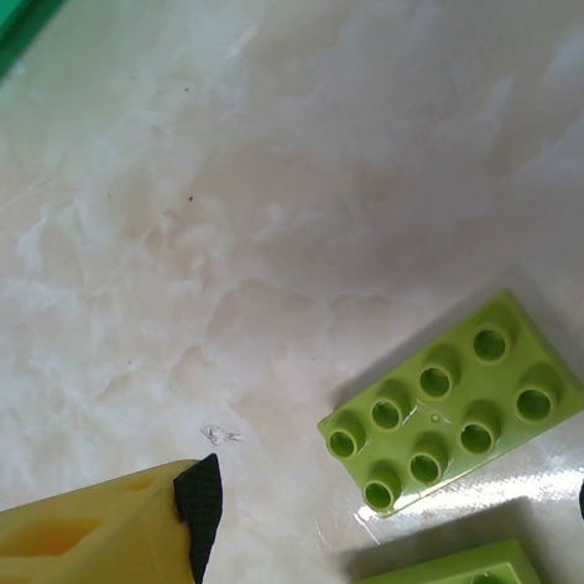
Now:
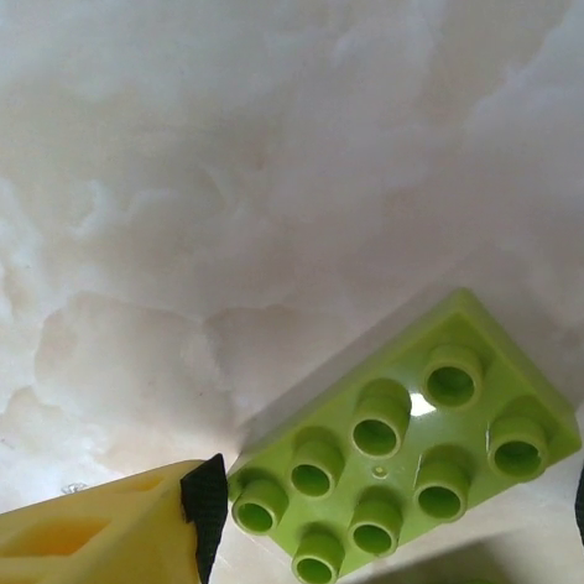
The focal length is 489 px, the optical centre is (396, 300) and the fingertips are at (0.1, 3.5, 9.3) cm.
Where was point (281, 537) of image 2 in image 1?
[357, 468]
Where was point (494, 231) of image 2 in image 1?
[529, 251]
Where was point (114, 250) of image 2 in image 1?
[277, 251]
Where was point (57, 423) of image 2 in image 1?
[211, 375]
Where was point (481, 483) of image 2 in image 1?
[509, 433]
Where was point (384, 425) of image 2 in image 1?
[441, 372]
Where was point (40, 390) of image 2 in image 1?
[205, 348]
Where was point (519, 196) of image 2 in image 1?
[547, 228]
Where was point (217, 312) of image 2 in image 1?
[336, 298]
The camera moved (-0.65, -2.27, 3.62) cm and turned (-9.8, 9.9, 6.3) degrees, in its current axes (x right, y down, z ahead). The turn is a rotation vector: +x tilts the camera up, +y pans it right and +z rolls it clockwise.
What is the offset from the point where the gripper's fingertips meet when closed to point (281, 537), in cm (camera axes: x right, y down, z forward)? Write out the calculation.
Match in image 1: (357, 468)
Lens distortion: small
Without the rotation = (357, 468) rotated by (9.8, -9.9, -6.3) degrees = (288, 390)
Disparity in y = 390 − 537 = -147 px
Pixels from centre = 390 − 300 = 90 px
Depth = (focal length × move down − pixels from centre × move ahead) / disparity = (489 × (-2.27) − 90 × 3.62) / (-147) = (-1110.03 − 325.8) / (-147) = -1435.83 / (-147) = 9.8 cm
Right of the camera = (x − centre x) × depth / focal length = (281 − 396) × 9.8 / 489 = -2.3 cm
Down from the camera = (y − centre y) × depth / focal length = (537 − 300) × 9.8 / 489 = 4.7 cm
From the fingertips = (right, down, depth) − fingertips = (-2.3, 4.7, 9.8) − (0.1, 3.5, 9.3) = (-2.4, 1.2, 0.5) cm
Is that point where the fingertips would close? maybe
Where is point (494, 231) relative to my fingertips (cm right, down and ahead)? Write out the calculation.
Match in image 1: (529, 251)
Lens distortion: small
Without the rotation = (529, 251) rotated by (9.8, -9.9, -6.3) degrees = (434, 157)
Disparity in y = 157 − 231 = -74 px
Pixels from centre = 157 − 300 = -143 px
Depth = (focal length × move down − pixels from centre × move ahead) / disparity = (489 × (-2.27) − (-143) × 3.62) / (-74) = (-1110.03 − (-517.66)) / (-74) = -592.37 / (-74) = 8.0 cm
Right of the camera = (x − centre x) × depth / focal length = (494 − 396) × 8.0 / 489 = 1.6 cm
Down from the camera = (y − centre y) × depth / focal length = (231 − 300) × 8.0 / 489 = -1.1 cm
From the fingertips = (right, down, depth) − fingertips = (1.6, -1.1, 8.0) − (0.1, 3.5, 9.3) = (1.5, -4.6, -1.3) cm
Is that point where the fingertips would close? no
